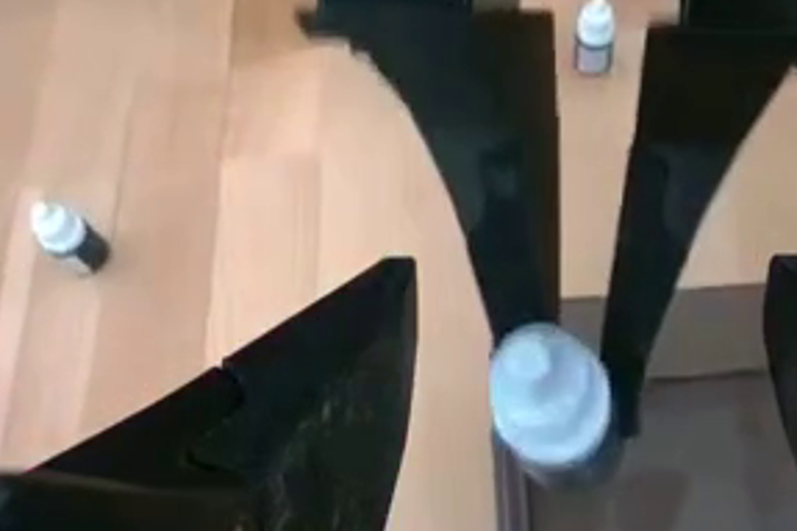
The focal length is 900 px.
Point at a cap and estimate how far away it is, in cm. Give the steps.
Pixel: (548, 398)
Edge pixels: (539, 322), (567, 475)
Apparent size = √((567 − 539)² + (475 − 322)²) = 156 px
Actual size ≈ 2.3 cm
Depth = focal length × actual size ÷ apparent size = 900 × 2.3 ÷ 156 = 13.3 cm
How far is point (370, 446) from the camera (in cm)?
8.0
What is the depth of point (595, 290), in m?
0.40
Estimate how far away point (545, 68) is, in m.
0.16
